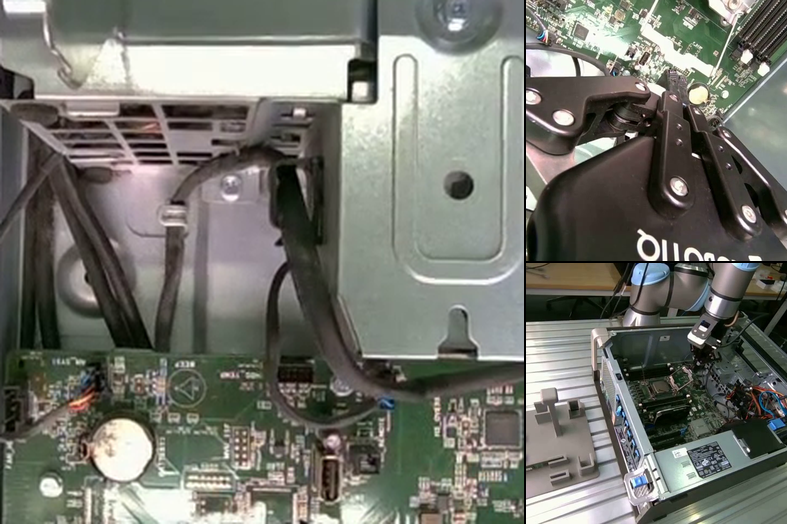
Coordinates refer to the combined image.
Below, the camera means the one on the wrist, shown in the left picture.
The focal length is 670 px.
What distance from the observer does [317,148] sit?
0.16 m

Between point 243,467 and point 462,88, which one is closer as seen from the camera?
point 462,88

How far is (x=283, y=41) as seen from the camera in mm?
140

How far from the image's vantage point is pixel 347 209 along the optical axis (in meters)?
0.14

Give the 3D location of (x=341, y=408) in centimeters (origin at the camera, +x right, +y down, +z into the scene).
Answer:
(2.5, 4.7, 21.9)

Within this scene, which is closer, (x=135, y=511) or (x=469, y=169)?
(x=469, y=169)

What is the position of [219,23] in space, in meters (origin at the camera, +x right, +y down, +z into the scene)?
(-0.009, -0.050, 0.138)

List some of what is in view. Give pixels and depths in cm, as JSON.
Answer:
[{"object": "round coin battery", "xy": [120, 443], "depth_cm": 20.8}, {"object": "metal drive cage", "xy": [462, 181], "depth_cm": 14.1}]

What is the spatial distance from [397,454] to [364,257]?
4.15 inches

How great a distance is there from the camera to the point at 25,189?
196mm

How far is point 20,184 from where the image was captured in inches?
8.48

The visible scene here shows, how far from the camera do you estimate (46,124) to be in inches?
6.36

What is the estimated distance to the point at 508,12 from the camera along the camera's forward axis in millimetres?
142

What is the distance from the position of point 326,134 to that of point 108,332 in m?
0.12

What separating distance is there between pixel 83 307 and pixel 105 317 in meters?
0.01

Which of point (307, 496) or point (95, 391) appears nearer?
point (95, 391)

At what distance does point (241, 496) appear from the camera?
0.710 feet
